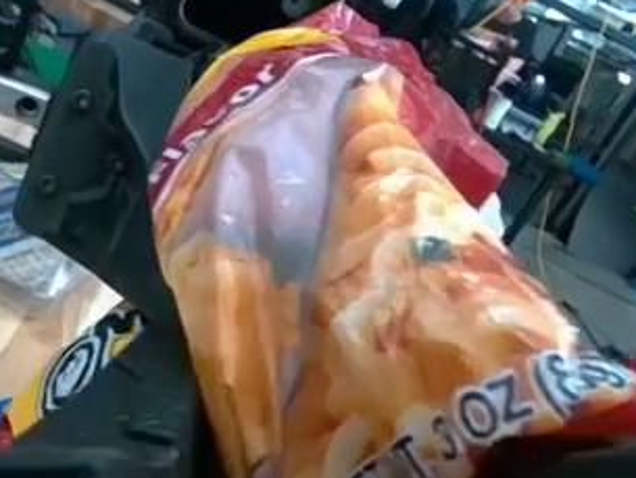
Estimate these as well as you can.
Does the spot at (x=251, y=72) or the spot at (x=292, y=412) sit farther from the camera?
spot at (x=251, y=72)
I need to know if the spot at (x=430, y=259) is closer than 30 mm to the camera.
No
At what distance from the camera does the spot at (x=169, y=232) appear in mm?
88
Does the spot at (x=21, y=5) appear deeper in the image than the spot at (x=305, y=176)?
Yes
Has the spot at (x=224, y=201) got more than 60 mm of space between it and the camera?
Yes
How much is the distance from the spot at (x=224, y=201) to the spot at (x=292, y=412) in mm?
27
